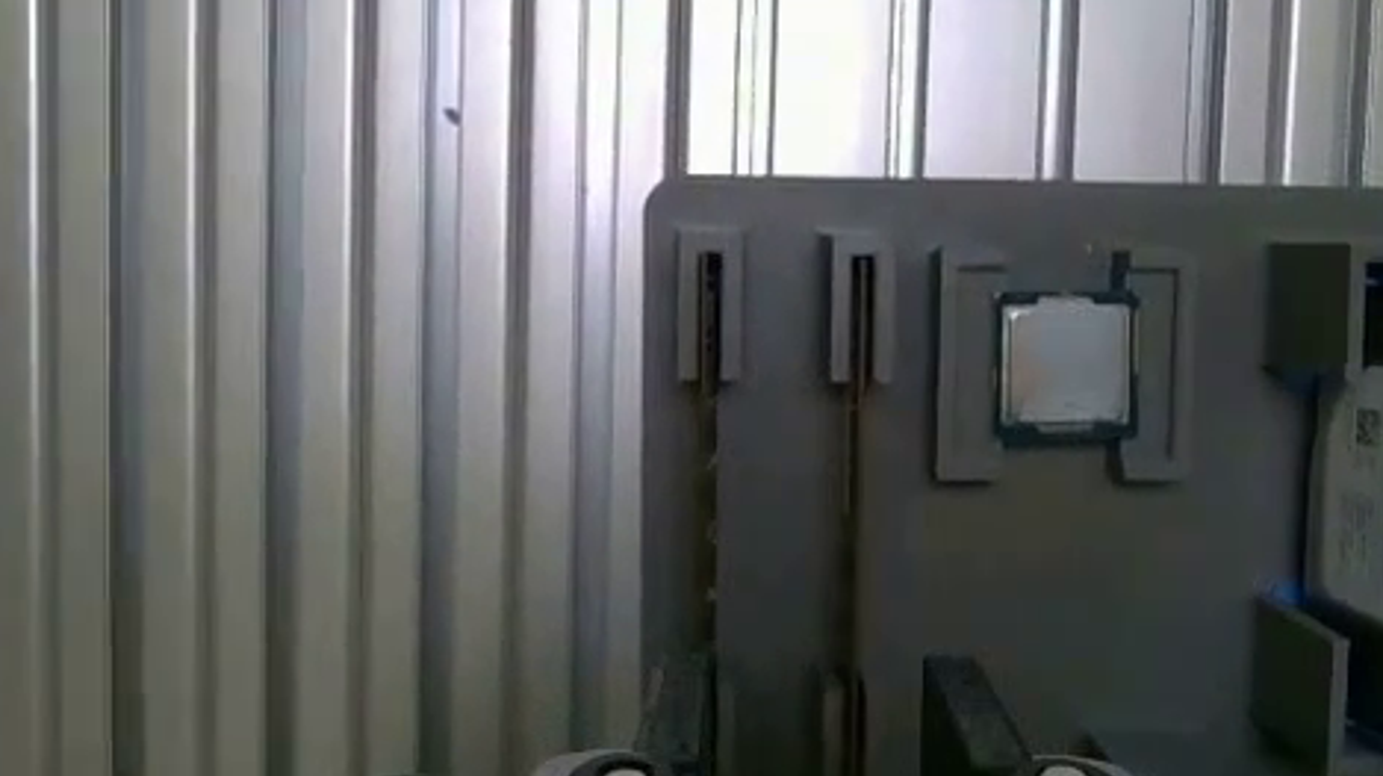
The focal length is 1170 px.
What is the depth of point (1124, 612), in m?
0.30
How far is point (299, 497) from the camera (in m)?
0.30
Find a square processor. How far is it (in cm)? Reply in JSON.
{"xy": [1066, 343], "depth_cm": 28.5}
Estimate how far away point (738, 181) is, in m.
0.29
